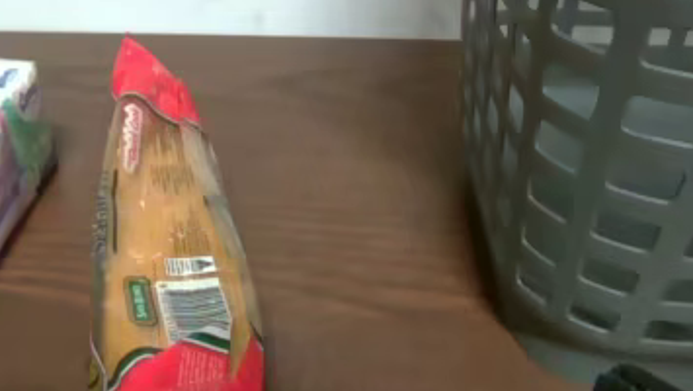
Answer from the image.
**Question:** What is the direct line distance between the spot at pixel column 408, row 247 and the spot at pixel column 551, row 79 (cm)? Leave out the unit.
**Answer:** 15.6

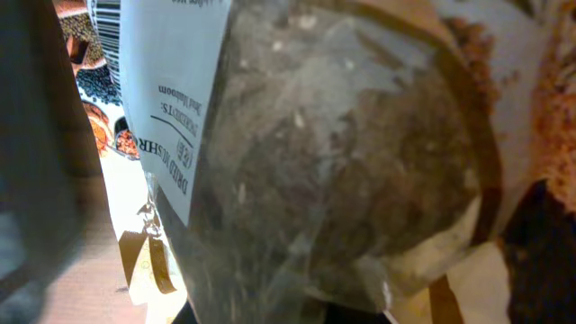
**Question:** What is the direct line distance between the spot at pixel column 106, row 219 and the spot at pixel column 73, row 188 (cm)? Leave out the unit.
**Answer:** 2.3

